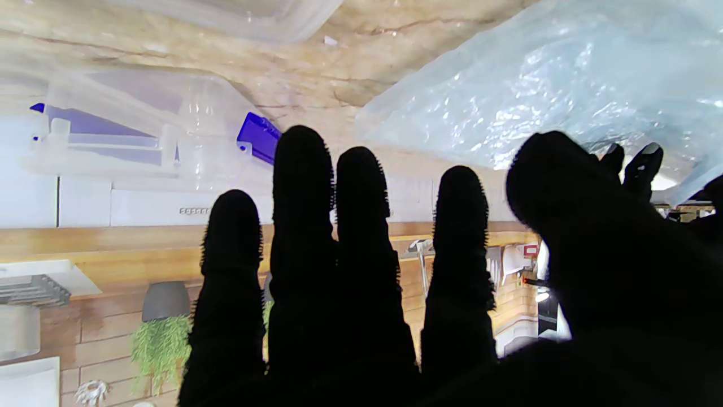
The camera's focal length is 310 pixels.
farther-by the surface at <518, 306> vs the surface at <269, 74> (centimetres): 87
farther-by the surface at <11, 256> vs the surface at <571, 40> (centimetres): 20
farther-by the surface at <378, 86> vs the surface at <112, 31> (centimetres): 5
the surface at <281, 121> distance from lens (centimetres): 30
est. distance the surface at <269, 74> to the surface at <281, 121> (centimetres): 11
